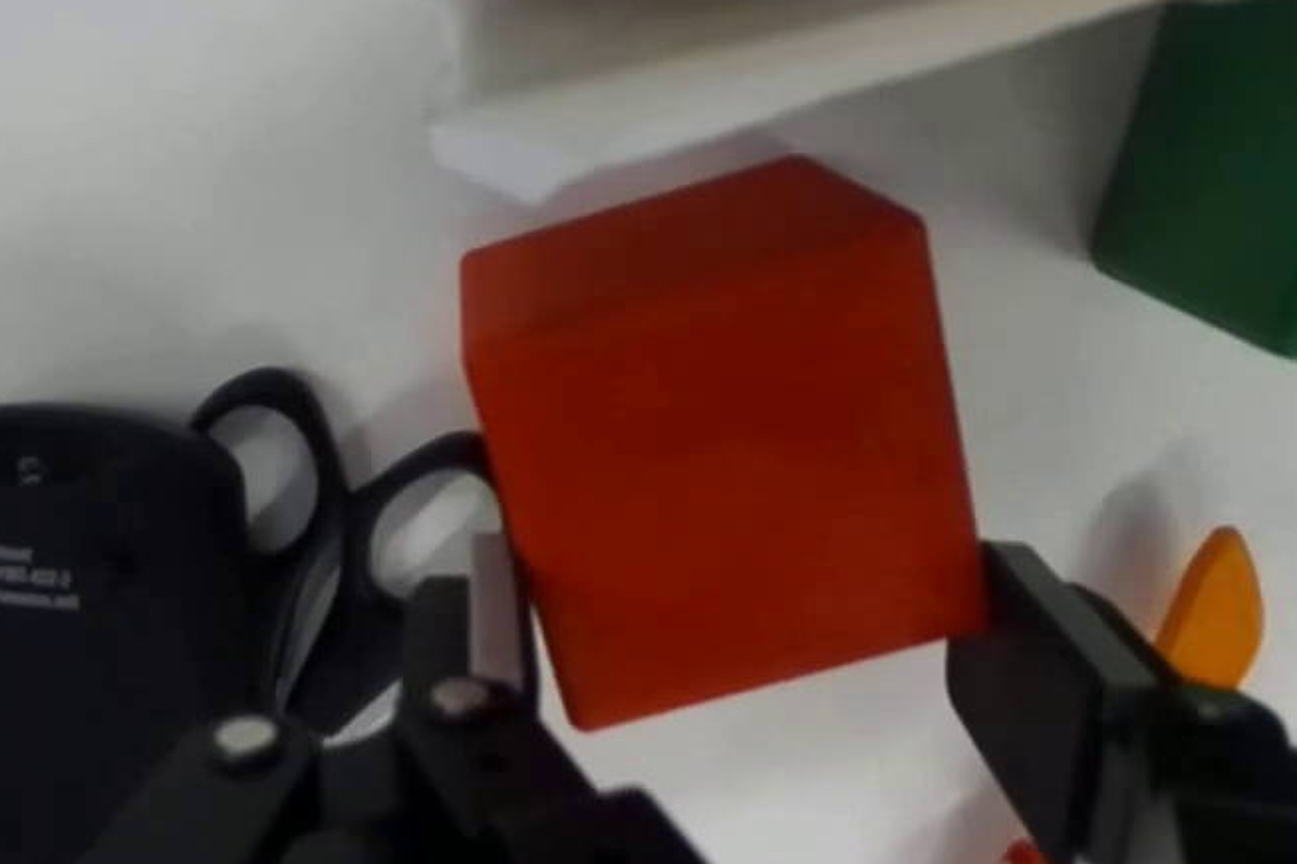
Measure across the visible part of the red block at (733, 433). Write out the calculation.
Real size ≈ 5.2 cm
Edges: (496, 495), (950, 378)
Apparent size = √((950 − 496)² + (495 − 378)²) = 469 px
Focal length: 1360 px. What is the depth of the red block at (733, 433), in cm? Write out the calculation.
Depth = focal length × real size / apparent size = 1360 × 5.2 / 469 = 15.1 cm
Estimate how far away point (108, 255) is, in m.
0.189
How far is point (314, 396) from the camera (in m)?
0.192
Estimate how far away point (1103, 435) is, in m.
0.199
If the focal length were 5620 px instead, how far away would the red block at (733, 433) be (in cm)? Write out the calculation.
Depth = focal length × real size / apparent size = 5620 × 5.2 / 469 = 62.3 cm
